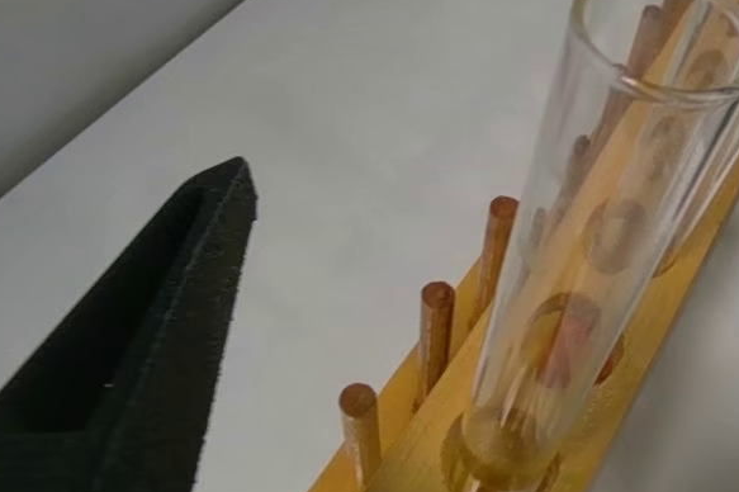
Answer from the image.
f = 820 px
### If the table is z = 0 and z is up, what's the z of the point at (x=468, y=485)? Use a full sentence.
Measured up from the table, the point at (x=468, y=485) is at 0.09 m.

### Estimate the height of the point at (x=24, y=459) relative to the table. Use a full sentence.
Measured up from the table, the point at (x=24, y=459) is at 0.16 m.

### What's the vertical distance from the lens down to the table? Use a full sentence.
The lens's height over the table is 0.24 m.

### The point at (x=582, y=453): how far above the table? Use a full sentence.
Measured up from the table, the point at (x=582, y=453) is at 0.09 m.

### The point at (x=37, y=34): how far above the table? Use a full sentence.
Relative to the table, the height of the point at (x=37, y=34) is 0.04 m.

